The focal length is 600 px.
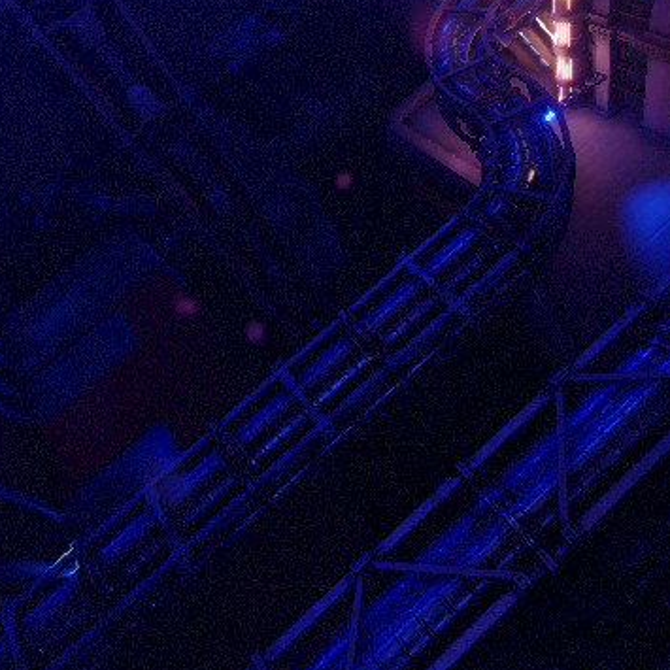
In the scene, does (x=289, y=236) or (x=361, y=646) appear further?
(x=289, y=236)

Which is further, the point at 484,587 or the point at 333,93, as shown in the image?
the point at 333,93

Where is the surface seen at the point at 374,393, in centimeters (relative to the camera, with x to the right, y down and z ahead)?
(111, 154, 1800)

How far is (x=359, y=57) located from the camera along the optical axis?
59374 millimetres

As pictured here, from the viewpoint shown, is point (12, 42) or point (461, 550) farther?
point (12, 42)

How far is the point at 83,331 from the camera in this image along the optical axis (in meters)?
35.7

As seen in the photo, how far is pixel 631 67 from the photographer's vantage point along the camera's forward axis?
24.5 m

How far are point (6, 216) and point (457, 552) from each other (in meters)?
61.0

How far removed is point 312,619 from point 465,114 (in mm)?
16294

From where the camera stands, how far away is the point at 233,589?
2628 centimetres

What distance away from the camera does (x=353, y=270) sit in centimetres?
4908

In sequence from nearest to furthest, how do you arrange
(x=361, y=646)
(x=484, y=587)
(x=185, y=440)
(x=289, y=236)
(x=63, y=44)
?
(x=484, y=587) < (x=361, y=646) < (x=63, y=44) < (x=185, y=440) < (x=289, y=236)

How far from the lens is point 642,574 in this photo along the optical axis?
38.7 ft

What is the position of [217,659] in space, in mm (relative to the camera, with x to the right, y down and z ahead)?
(-4607, 12241, 25333)

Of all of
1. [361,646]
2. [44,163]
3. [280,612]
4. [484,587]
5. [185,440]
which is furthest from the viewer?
[44,163]

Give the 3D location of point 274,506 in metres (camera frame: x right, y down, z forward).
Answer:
(-1.75, 4.67, 17.93)

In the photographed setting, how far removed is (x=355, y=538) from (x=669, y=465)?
50.8 ft

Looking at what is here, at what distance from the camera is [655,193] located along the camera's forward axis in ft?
80.7

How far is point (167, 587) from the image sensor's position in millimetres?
17619

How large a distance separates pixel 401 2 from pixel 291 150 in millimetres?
27373

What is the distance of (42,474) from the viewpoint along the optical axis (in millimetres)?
30774

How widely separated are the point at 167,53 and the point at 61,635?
61.3m

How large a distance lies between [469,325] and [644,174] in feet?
42.5
